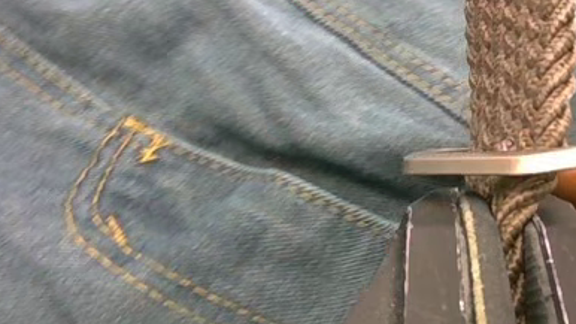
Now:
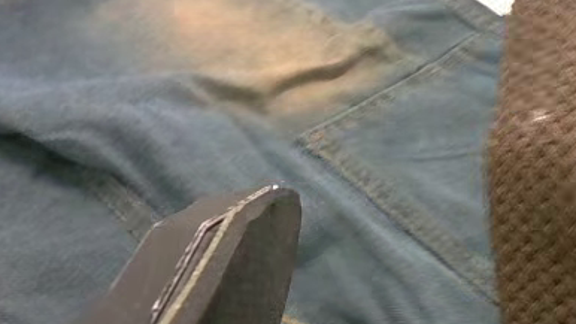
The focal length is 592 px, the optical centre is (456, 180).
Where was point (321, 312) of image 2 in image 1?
[185, 117]
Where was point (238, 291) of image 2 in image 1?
on the gripper
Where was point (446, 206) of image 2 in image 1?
out of view
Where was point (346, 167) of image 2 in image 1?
out of view
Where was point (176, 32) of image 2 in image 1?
out of view
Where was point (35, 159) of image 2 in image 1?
out of view
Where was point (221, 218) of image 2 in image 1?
on the gripper
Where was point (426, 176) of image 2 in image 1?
out of view
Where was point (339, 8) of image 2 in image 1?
out of view
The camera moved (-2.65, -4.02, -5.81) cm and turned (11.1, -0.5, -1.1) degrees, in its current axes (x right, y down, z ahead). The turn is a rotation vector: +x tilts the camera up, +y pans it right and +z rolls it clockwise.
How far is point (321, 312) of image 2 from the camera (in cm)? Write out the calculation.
Match in image 1: (185, 117)
Lens distortion: small
With the camera's turn undone = (185, 117) rotated by (-11.1, 0.5, 1.1) degrees = (192, 227)
Shift in x = 192 − 321 = -129 px
Pixels from centre = 192 − 456 = -264 px
Depth = (focal length × move right − pixels from centre × move ahead) / shift = (592 × (-2.65) − (-264) × (-5.81)) / (-129) = (-1568.8 − 1533.84) / (-129) = -3102.64 / (-129) = 24.1 cm
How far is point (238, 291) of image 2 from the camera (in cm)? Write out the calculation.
Match in image 1: it moves with the camera, so can't triangulate
Depth ≈ 7.4 cm
